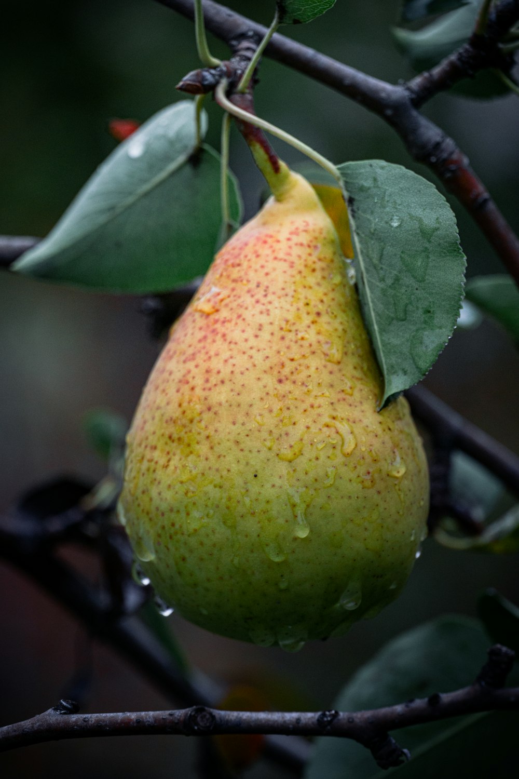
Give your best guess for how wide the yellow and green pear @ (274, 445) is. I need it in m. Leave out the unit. 0.062
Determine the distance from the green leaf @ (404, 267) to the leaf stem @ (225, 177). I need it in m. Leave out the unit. 0.058
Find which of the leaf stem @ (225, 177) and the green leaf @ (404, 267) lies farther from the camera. leaf stem
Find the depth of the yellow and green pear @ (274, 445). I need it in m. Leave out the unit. 0.227
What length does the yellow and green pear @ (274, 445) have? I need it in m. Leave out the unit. 0.101
